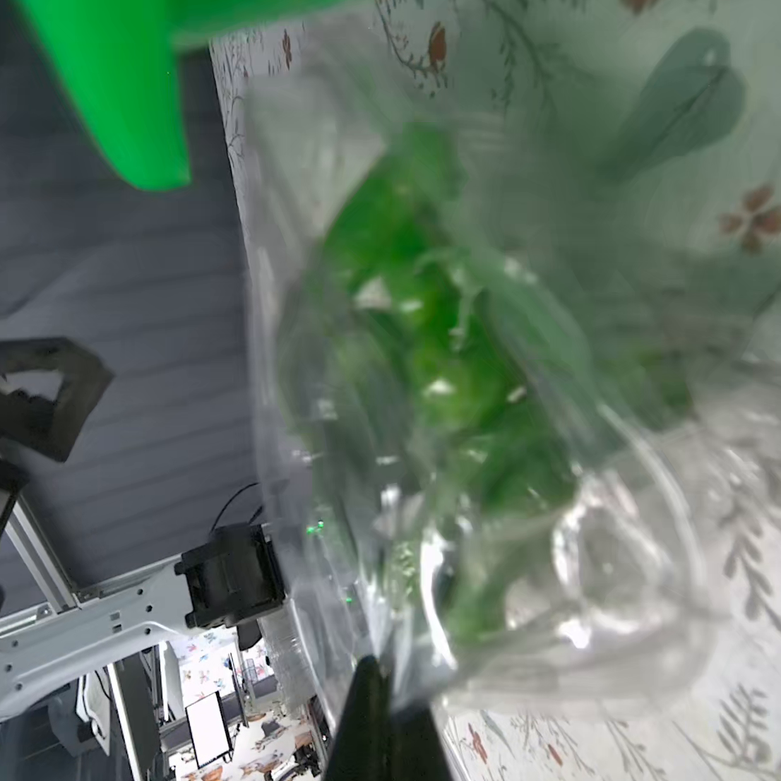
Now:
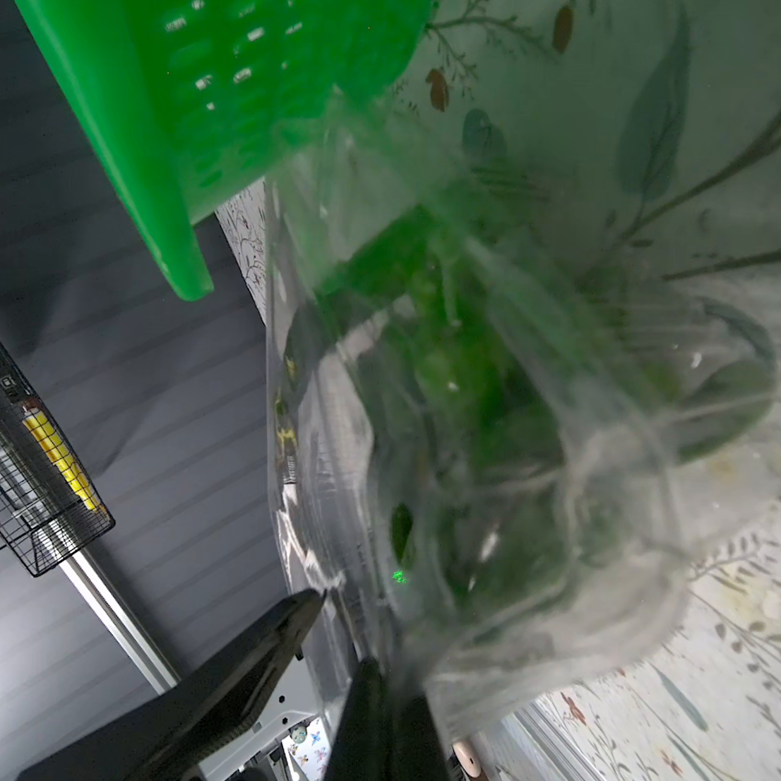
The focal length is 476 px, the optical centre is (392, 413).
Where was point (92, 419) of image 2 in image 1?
[2, 252]
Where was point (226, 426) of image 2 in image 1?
[166, 309]
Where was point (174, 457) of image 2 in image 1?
[97, 325]
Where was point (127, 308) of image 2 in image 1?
[72, 130]
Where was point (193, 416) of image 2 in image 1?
[130, 286]
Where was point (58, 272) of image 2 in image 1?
out of view
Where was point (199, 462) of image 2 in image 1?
[126, 340]
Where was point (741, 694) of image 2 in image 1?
out of view
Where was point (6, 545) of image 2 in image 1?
out of view
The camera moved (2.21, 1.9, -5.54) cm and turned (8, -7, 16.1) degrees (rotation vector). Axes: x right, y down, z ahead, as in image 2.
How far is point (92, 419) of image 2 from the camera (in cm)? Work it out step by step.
In image 1: (2, 252)
Lens distortion: small, but non-square pixels can throw off triangulation
Depth by eye ~ 63.8 cm
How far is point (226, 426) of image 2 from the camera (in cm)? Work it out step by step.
In image 1: (166, 309)
Lens distortion: small
Without the rotation = (166, 309) rotated by (-8, 7, -16.1) degrees = (226, 434)
Disparity in y = 434 - 426 = 8 px, too small to triangulate
Depth by eye ~ 71.4 cm
